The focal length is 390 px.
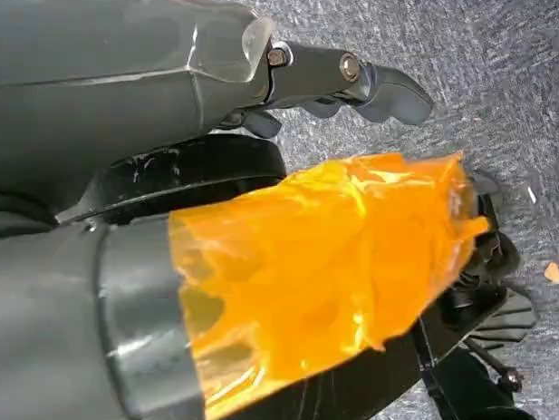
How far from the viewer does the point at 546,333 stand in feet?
1.606

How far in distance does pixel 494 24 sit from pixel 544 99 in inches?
4.89

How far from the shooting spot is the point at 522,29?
474 millimetres

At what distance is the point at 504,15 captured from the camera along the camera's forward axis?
1.592ft

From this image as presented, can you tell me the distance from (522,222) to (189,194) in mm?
513

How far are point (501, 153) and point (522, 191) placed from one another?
0.059m

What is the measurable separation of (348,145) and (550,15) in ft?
1.071

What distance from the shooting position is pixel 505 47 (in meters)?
0.487

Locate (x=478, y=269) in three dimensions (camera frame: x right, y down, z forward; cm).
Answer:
(10.2, 3.1, 18.7)

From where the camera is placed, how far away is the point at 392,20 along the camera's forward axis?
0.573m

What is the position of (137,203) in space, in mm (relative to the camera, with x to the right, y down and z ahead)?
(-45, -2, 131)

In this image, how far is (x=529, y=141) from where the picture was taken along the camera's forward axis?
1.577 ft

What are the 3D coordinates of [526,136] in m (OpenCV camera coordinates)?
(0.331, -0.099, 0.482)

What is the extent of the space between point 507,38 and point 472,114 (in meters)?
0.107

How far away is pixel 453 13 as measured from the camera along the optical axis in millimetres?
523

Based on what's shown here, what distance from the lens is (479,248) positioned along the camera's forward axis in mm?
186

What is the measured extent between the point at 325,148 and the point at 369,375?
54.0cm

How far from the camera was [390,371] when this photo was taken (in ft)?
0.509
